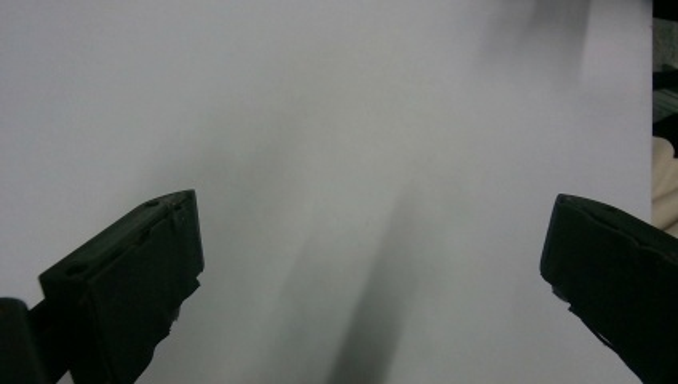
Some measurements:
pixel (467, 20) camera distance	22.8cm
pixel (498, 82) camera distance	20.9cm
pixel (515, 119) camera distance	20.0cm
pixel (536, 301) camera distance	16.0cm
pixel (427, 60) camera distance	20.9cm
pixel (71, 128) camera distance	15.9cm
